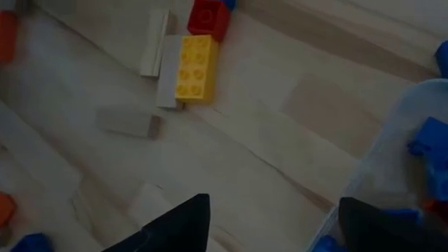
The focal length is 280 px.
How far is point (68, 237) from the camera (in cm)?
33.0
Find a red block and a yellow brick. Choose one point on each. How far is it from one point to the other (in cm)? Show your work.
Red block: at (209, 16), depth ≈ 27.0 cm
Yellow brick: at (196, 77), depth ≈ 27.0 cm
Offset across the image ≈ 6.1 cm
Depth offset = 27.0 - 27.0 = 0.0 cm
Distance = √(offset across the image² + depth offset²) = √(6.1² + 0.0²) = 6.1 cm
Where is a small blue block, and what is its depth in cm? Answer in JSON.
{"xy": [31, 251], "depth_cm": 31.6}
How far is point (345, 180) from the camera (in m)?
0.24
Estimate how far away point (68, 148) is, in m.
0.34
